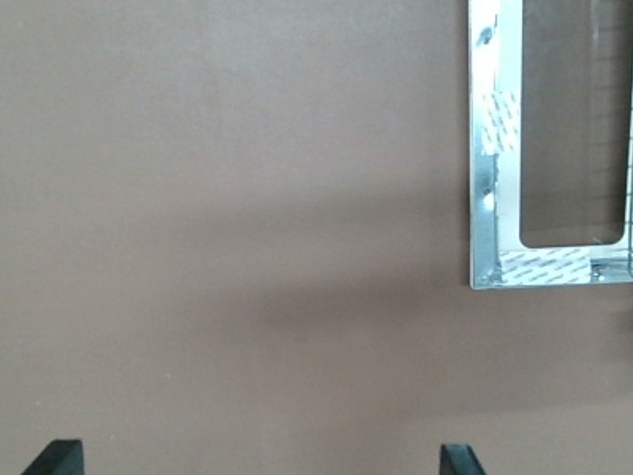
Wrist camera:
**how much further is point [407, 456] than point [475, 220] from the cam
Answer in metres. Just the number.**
0.089

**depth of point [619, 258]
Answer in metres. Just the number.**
0.525

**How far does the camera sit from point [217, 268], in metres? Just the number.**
0.562

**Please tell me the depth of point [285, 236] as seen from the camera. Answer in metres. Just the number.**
0.555

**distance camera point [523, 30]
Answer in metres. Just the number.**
0.515

